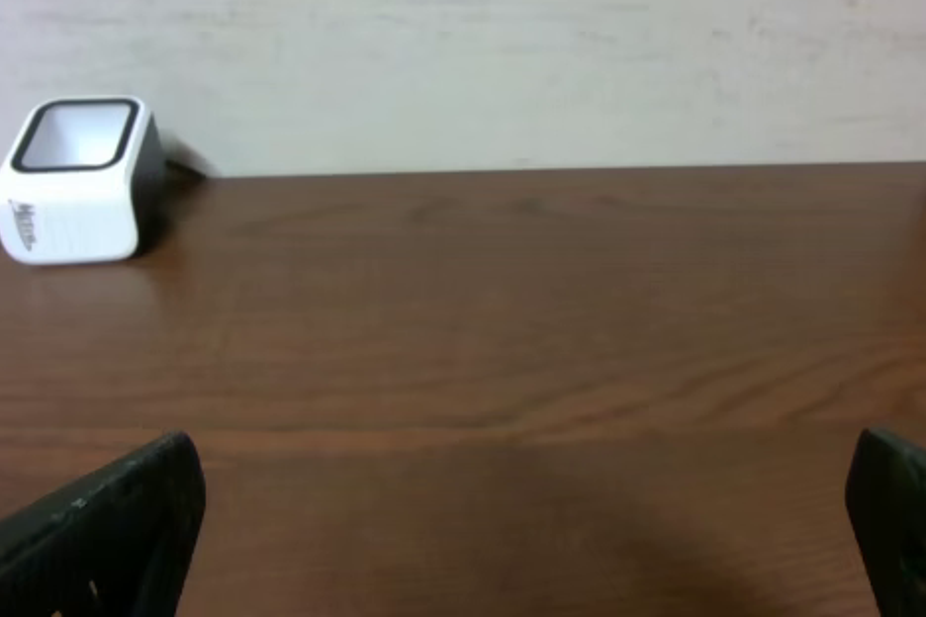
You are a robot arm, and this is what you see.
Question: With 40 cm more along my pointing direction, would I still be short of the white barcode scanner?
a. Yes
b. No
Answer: b.

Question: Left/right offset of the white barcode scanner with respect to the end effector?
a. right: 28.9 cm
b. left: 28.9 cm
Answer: b.

